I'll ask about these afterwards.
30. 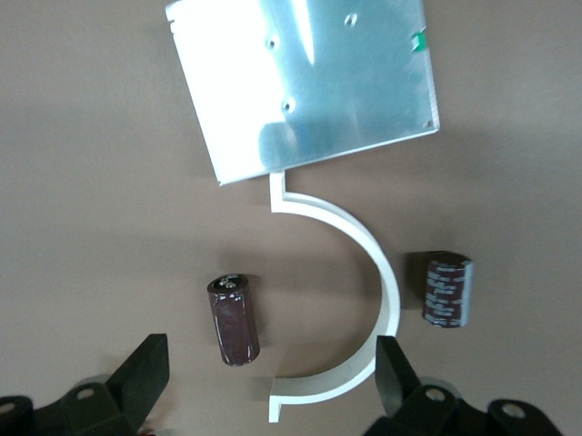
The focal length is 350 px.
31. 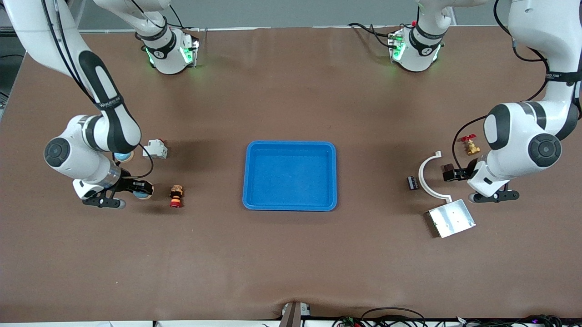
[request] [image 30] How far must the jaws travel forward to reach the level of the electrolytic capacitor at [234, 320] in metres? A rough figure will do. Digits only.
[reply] 0.09
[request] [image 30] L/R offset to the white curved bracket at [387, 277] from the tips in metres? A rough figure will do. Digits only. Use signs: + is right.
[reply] +0.07
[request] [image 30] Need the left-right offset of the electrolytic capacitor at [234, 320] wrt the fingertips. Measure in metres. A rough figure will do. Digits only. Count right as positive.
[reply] -0.03
